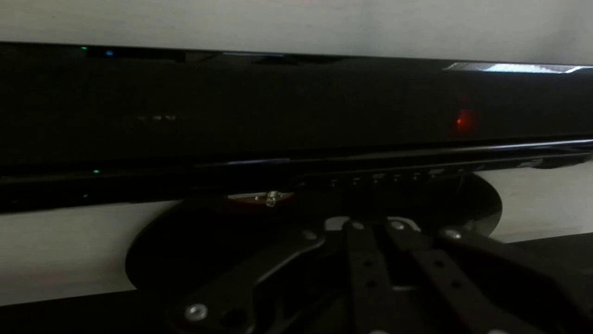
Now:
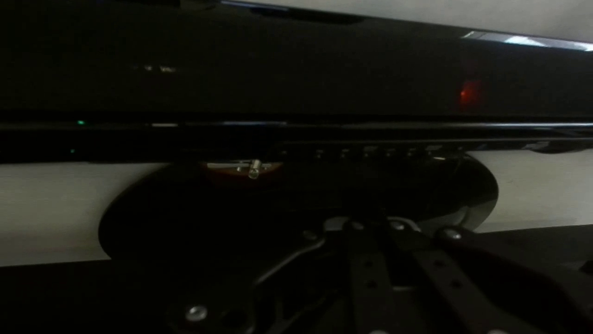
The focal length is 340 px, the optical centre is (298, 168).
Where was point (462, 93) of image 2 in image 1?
[458, 120]
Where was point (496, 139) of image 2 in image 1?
[493, 160]
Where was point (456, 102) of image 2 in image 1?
[453, 129]
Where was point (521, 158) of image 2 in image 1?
[522, 172]
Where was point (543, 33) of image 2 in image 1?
[530, 58]
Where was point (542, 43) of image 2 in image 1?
[529, 68]
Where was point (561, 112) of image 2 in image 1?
[552, 132]
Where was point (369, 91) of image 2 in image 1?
[373, 124]
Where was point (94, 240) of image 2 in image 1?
[121, 272]
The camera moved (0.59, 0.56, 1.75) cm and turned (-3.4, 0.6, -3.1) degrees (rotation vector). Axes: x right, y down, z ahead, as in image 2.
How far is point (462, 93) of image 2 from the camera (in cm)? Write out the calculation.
Match in image 1: (458, 120)
Lens distortion: small
Without the rotation = (458, 120) rotated by (3.4, -0.6, 3.1) degrees = (458, 108)
Shift in y = 108 - 93 = 15 px
Pixels from centre = 108 - 168 = -60 px
Depth = (focal length · move down - pixels from centre · move ahead) / shift = (340 · 0.56 - (-60) · 1.75) / 15 = (190.4 - (-105)) / 15 = 295.4 / 15 = 19.7 cm
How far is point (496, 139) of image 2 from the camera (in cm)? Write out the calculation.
Match in image 1: (493, 160)
Lens distortion: small
Without the rotation = (493, 160) rotated by (3.4, -0.6, 3.1) degrees = (489, 150)
Shift in y = 150 - 139 = 11 px
Pixels from centre = 150 - 168 = -18 px
Depth = (focal length · move down - pixels from centre · move ahead) / shift = (340 · 0.56 - (-18) · 1.75) / 11 = (190.4 - (-31.5)) / 11 = 221.9 / 11 = 20.2 cm
